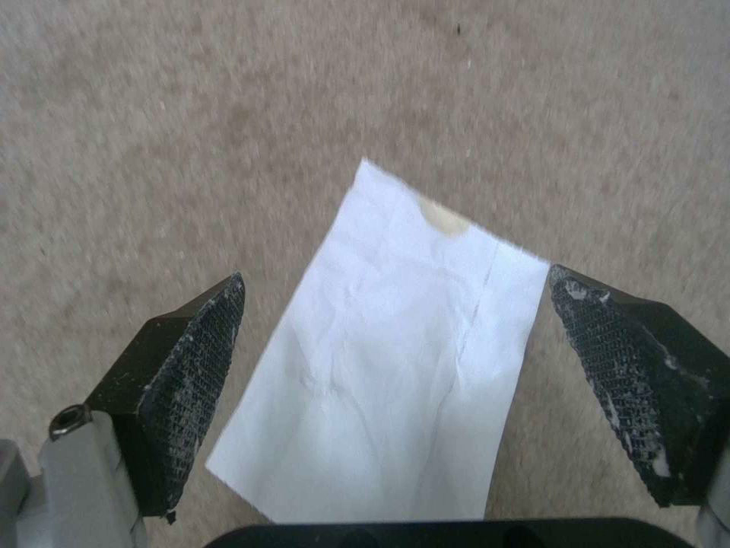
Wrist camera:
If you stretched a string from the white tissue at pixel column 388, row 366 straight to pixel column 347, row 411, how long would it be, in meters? 0.026 m
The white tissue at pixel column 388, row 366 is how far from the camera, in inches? 7.1 in
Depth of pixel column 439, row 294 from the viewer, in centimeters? 19.2 cm
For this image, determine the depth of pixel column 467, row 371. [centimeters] 18.0 cm
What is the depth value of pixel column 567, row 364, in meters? 0.180 m
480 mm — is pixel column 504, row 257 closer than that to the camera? yes
